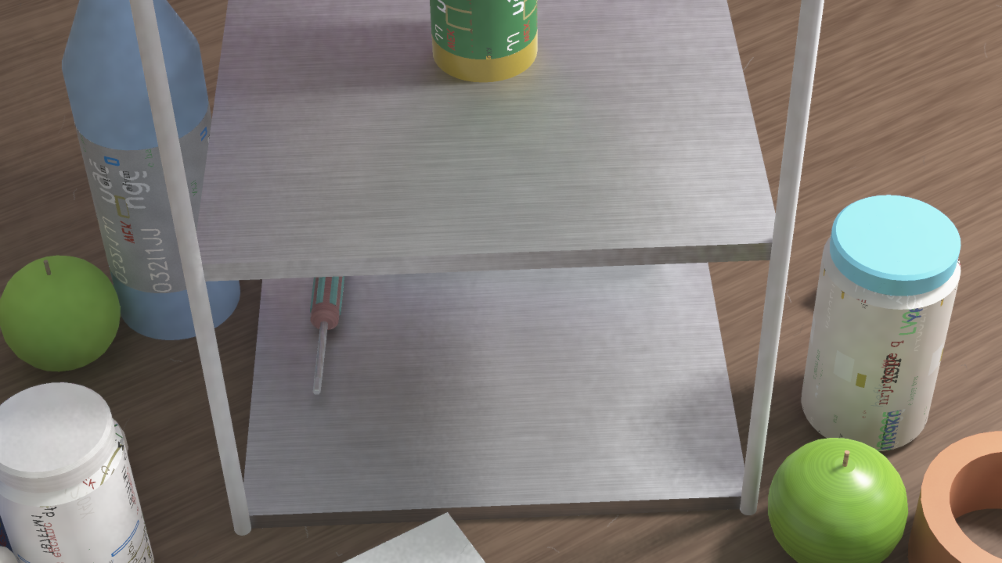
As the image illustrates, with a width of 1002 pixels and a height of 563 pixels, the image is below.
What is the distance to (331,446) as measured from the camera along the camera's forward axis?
98.3cm

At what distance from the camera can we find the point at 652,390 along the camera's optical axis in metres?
1.01

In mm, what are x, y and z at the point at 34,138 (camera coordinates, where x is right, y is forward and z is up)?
(-325, 1208, 100)

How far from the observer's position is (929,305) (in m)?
0.91

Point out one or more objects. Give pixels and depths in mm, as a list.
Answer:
- jar (881,320): 910 mm

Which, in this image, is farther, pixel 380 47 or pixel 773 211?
pixel 380 47

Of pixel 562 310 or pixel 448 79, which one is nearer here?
pixel 448 79

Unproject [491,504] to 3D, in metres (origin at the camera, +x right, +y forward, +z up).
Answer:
(-0.005, 0.951, -0.122)

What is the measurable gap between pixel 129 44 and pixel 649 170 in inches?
11.34

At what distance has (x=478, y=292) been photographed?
1072mm

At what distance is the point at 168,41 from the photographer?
0.94 m

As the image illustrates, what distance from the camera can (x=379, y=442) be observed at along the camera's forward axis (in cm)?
98.5

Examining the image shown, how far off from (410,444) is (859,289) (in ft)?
0.87

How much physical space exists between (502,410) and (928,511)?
0.25 metres

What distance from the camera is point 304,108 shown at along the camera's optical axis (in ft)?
2.96

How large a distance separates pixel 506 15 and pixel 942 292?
0.885 ft

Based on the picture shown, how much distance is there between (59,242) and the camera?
1129mm

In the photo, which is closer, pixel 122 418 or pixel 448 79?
pixel 448 79
